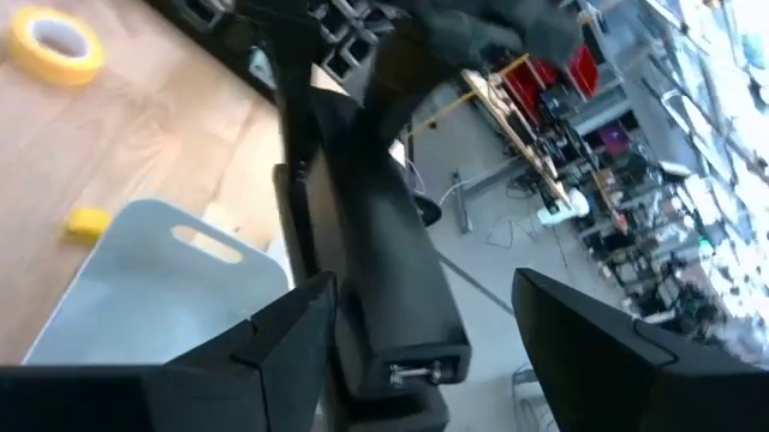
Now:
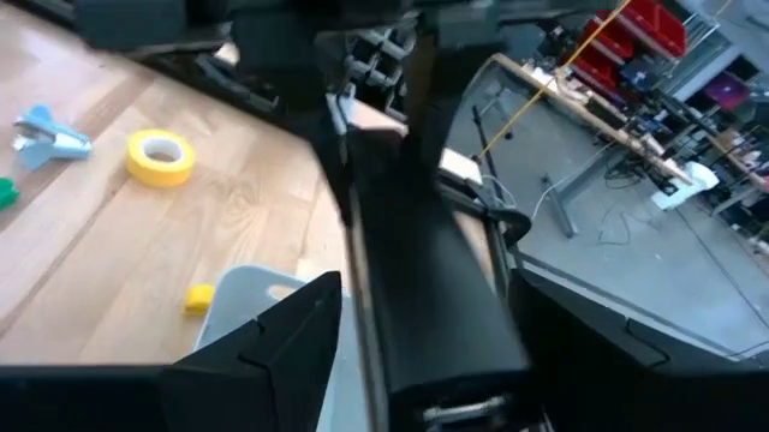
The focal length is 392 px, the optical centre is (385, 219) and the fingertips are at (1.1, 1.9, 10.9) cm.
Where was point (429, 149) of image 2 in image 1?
[389, 128]
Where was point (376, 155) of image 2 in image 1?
[333, 118]
